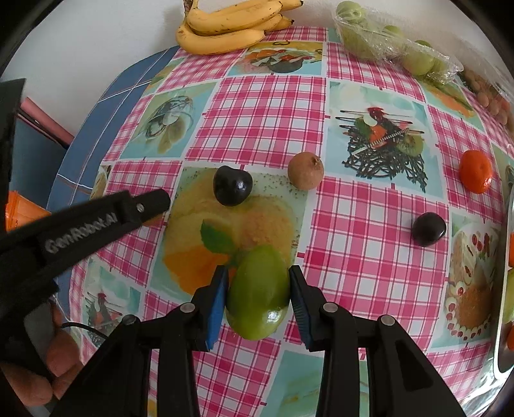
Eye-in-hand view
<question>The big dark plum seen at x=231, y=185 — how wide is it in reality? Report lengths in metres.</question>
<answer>Maybe 0.028 m.</answer>
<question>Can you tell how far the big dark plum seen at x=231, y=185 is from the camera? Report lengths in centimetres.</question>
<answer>Maybe 13.2 cm.</answer>
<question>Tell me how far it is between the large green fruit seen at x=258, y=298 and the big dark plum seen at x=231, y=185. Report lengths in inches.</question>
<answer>The distance is about 3.0 in.</answer>
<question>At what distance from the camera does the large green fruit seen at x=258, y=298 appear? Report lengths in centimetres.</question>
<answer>The camera is 9.0 cm from the large green fruit seen at x=258, y=298.</answer>
